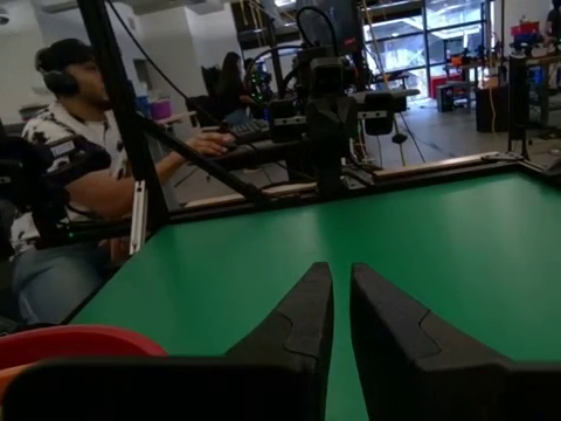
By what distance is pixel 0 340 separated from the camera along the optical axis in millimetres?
254

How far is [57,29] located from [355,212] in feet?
14.587

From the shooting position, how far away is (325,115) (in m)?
0.526

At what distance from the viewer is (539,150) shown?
334.3 cm

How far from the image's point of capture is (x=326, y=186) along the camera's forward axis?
2.442 ft

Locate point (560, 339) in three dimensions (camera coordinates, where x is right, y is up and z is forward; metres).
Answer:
(0.230, -0.106, 0.297)

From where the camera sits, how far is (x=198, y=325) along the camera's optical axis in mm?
425

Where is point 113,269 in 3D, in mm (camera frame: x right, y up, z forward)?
(-289, -103, 673)

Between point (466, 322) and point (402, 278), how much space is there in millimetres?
99

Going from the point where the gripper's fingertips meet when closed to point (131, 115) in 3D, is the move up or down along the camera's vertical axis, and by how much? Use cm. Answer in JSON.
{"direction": "up", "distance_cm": 19.3}

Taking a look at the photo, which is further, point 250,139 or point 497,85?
point 497,85

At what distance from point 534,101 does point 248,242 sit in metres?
4.247

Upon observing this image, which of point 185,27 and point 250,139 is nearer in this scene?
point 250,139

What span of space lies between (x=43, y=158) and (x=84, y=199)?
0.125 meters

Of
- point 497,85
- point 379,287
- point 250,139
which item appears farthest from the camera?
point 497,85

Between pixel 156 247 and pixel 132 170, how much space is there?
0.160 metres

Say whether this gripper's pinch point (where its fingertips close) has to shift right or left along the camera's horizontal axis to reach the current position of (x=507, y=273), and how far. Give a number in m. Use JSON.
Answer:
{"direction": "right", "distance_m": 0.232}

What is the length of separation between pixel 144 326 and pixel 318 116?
34.9 cm

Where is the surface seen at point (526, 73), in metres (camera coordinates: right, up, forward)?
(2.380, 1.329, 3.527)

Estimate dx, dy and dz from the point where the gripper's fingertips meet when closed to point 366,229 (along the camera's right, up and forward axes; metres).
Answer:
(0.118, -0.011, 0.478)

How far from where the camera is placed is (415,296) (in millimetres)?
395

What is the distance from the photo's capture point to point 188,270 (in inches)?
22.33

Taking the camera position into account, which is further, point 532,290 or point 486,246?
point 486,246

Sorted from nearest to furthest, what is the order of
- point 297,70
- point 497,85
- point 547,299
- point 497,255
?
point 547,299, point 497,255, point 297,70, point 497,85

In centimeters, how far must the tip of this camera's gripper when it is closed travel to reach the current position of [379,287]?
2.3

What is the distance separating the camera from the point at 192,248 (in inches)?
25.66

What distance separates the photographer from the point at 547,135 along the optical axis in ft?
11.793
